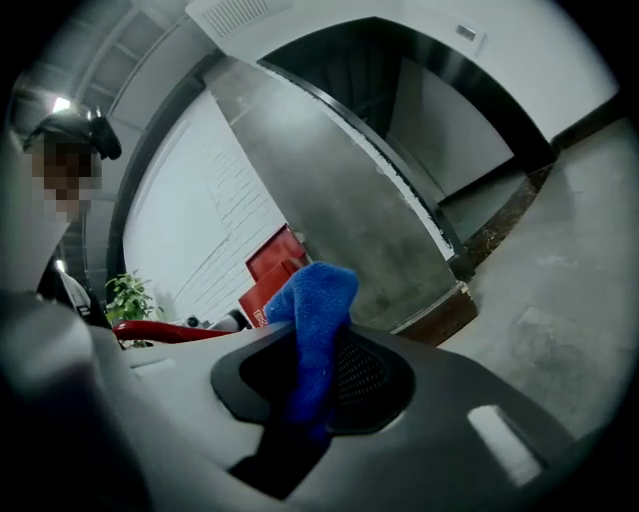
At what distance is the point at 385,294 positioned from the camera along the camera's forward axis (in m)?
0.473

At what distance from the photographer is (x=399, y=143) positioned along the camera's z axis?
3344 mm

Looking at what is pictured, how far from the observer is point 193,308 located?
3.406 ft

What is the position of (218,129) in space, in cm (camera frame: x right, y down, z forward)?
(-84.8, -100.8, 92.4)

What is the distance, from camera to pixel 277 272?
0.569 m

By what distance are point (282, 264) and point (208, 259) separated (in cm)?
77.9

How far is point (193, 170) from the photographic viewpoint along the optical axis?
993mm

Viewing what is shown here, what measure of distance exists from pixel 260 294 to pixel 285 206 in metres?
0.378

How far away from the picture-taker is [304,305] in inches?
3.19

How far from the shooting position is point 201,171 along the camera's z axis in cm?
96.4

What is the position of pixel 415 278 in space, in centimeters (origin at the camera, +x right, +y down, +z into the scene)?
(32.0, 9.5, 44.7)

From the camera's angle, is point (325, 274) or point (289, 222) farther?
point (289, 222)

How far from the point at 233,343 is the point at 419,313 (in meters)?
0.571

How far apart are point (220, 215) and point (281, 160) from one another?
64.8 centimetres

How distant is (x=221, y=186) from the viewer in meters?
0.908

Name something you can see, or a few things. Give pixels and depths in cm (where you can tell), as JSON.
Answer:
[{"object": "blue cloth", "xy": [317, 300], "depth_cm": 8.1}, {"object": "red lever", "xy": [171, 330]}]

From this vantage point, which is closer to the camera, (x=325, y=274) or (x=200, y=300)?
(x=325, y=274)

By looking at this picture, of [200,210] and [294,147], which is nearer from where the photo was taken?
[294,147]
